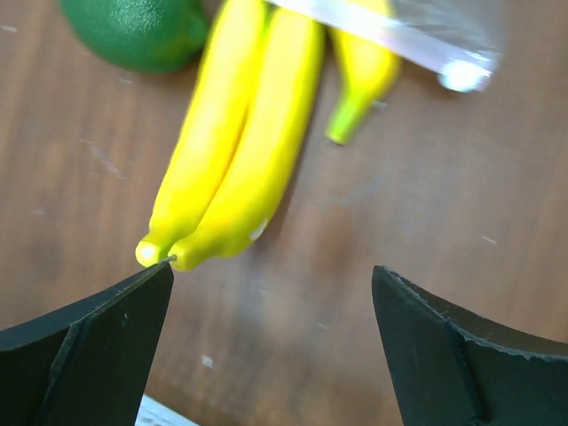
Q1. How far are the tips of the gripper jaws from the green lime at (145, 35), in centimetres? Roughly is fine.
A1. 14 cm

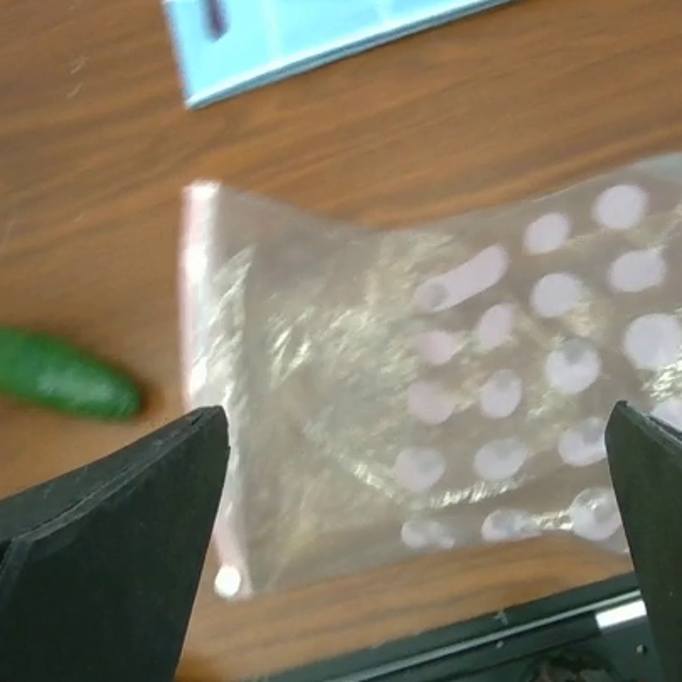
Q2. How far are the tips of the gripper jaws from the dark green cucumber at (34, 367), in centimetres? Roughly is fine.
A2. 36 cm

